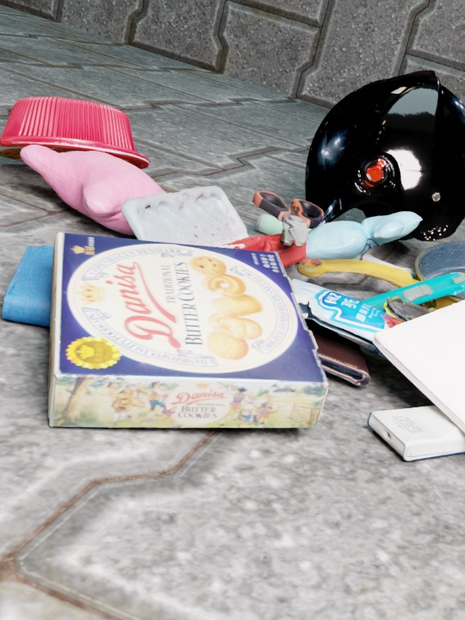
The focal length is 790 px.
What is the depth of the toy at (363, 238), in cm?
95.1
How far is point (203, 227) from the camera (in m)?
0.80
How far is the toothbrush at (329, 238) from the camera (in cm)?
102.8
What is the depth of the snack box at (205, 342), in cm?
58.5
